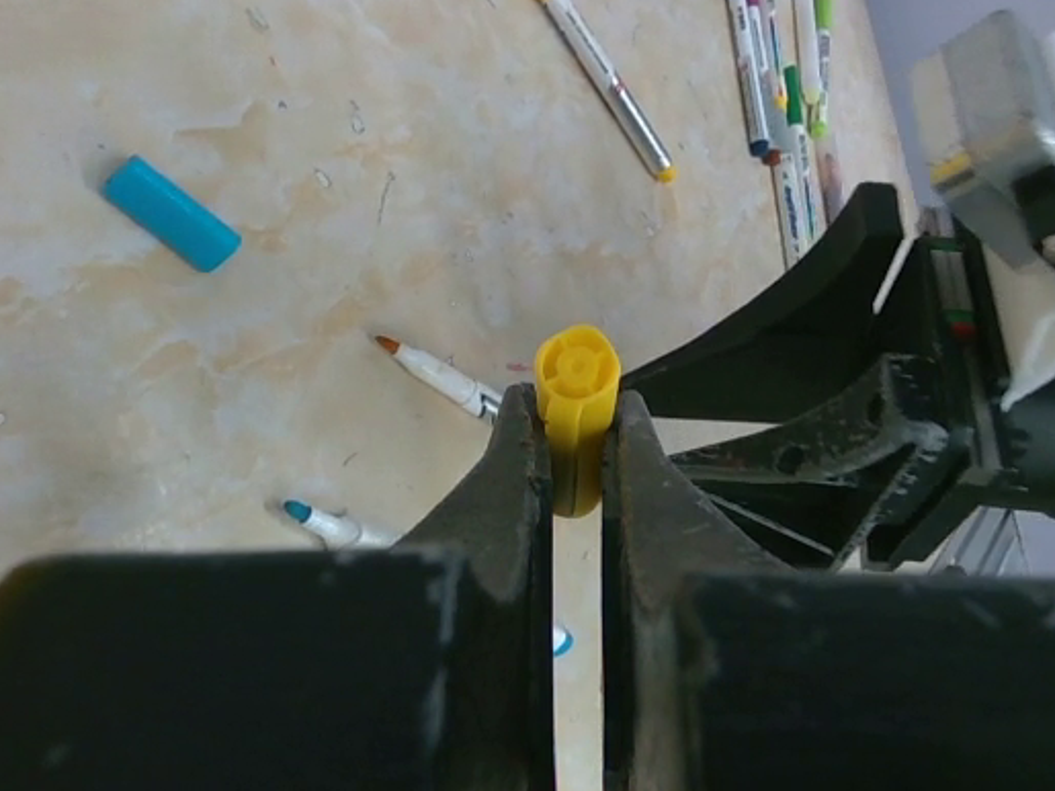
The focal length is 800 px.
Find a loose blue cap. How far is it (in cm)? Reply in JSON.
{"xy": [171, 212], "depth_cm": 18.6}
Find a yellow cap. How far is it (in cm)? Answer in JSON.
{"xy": [576, 398], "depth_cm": 11.3}
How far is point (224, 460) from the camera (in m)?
0.194
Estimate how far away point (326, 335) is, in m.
0.223
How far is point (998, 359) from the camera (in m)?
0.188
